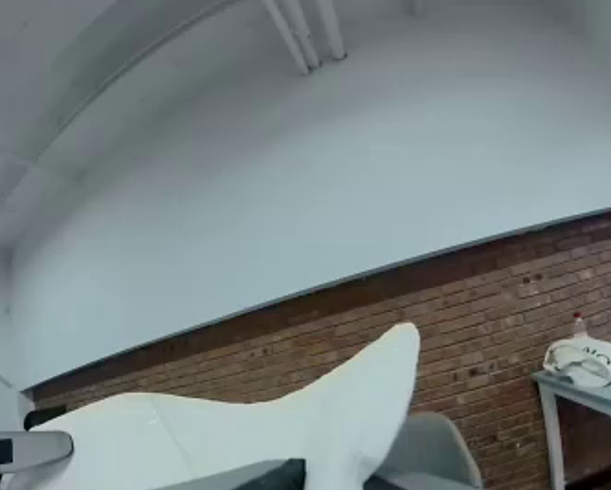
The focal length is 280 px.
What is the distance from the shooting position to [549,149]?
46.55 inches

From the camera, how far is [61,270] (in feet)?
6.482

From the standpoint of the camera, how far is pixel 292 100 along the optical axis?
169.2 centimetres

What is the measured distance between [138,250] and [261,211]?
2.958 ft

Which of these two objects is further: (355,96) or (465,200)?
(355,96)

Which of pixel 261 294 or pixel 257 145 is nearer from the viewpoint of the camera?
pixel 261 294

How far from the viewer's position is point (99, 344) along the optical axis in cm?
162.4

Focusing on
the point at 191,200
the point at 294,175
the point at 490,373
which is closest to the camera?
the point at 490,373

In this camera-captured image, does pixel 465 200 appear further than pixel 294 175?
No

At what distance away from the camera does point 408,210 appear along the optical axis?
1.283 meters

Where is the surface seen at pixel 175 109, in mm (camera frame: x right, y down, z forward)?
(-956, -1051, 1994)

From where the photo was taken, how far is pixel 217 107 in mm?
1860

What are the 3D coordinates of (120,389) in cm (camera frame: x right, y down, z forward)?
(-138.2, 97.3, 161.7)

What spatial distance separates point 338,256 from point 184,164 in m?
1.210

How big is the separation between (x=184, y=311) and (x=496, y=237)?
1.654 meters

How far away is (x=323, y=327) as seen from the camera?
135.7 centimetres

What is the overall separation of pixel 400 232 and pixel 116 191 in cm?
201.9

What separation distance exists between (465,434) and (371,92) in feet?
6.167

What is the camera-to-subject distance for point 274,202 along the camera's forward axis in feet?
4.914

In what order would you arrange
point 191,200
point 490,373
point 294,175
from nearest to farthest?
point 490,373 → point 294,175 → point 191,200

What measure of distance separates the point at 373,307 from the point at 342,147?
0.847m

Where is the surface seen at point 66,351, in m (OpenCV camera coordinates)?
(-1.949, 0.728, 1.733)

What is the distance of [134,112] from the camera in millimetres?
2138
